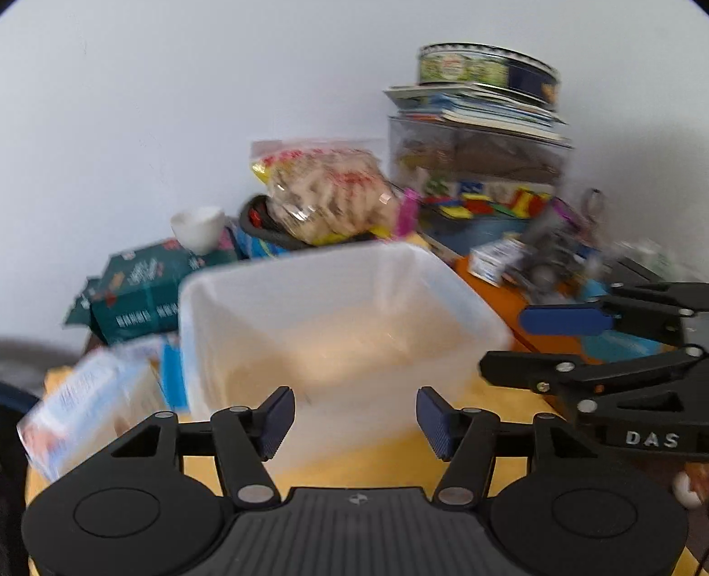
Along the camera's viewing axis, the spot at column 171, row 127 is 19.6 inches out.
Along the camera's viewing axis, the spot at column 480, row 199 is 21.6 inches out.
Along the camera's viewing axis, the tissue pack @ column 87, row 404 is 8.9 inches out.
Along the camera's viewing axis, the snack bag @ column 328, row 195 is 20.6 inches out.
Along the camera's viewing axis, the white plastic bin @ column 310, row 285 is 14.4 inches out.
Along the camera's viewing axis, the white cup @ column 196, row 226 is 19.1 inches out.
